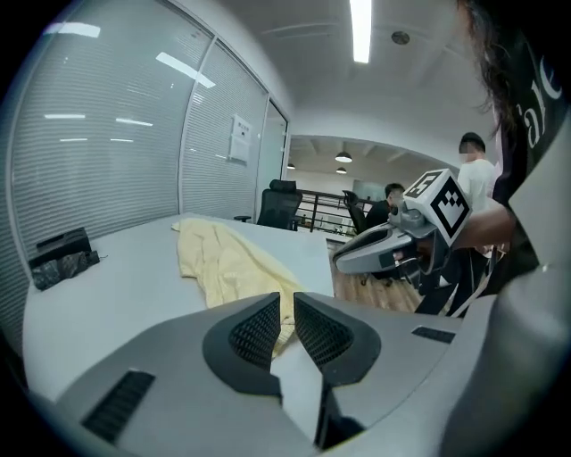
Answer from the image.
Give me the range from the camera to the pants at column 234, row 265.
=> 0.34 m
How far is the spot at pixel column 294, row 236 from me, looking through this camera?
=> 0.67 m
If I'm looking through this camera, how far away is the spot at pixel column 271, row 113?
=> 1.68 m
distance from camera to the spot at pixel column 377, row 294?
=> 1.26 m
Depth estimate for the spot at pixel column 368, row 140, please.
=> 1.96 m
